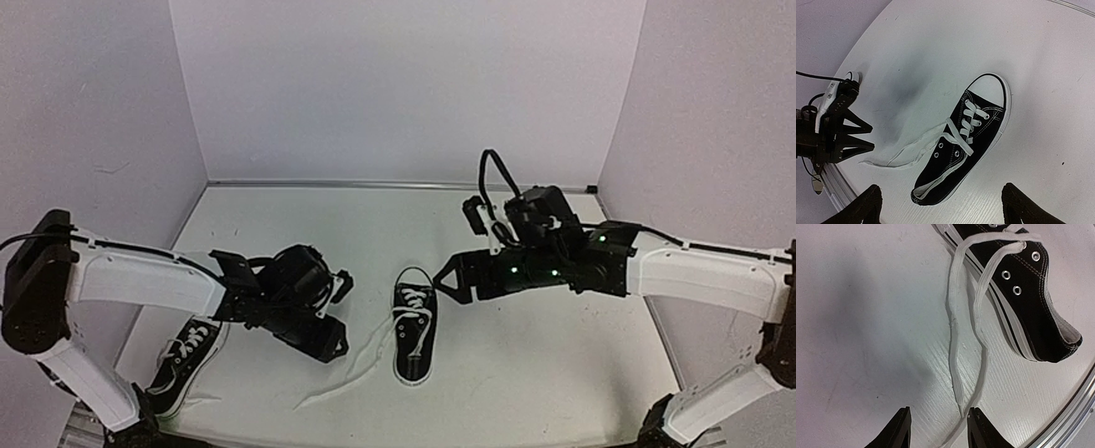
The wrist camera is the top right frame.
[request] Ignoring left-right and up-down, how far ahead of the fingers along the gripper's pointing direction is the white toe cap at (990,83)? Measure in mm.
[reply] approx. 186 millimeters
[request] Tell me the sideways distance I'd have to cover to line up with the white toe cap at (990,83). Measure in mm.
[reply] 77 millimeters right
